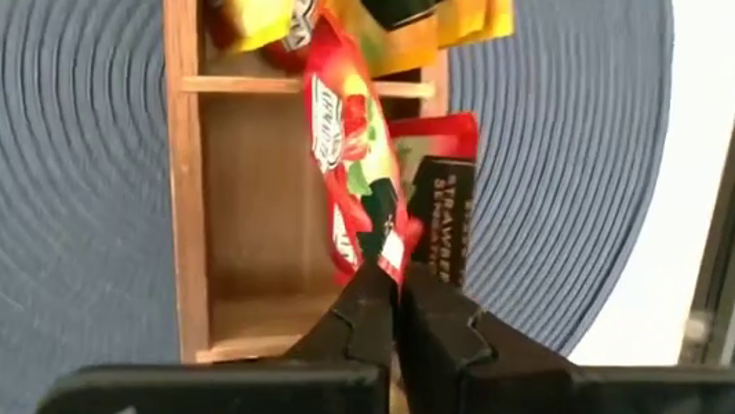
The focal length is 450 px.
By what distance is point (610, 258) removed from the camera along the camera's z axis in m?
0.22

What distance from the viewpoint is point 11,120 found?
5.72 inches

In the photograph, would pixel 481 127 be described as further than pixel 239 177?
Yes

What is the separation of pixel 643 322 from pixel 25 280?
0.28 m

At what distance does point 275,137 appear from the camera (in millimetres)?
160

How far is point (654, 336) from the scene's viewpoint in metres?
0.24

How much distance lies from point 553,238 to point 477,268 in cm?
4.0

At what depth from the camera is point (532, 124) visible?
198 mm

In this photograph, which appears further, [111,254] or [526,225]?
[526,225]

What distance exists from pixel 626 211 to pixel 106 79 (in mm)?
230

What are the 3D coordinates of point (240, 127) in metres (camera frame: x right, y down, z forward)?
(-0.045, -0.028, 0.156)

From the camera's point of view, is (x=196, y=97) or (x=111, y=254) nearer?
(x=196, y=97)

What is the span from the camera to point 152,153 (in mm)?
159

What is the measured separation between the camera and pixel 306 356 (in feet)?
0.20

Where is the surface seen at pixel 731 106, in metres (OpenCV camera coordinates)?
(0.178, -0.049, 0.225)

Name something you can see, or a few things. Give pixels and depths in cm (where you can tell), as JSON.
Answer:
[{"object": "wooden tray", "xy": [186, 207], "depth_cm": 12.1}, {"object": "red tea sachet", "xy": [348, 171]}]

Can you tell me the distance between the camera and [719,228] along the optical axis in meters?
0.23

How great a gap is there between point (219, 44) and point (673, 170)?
21.5 cm
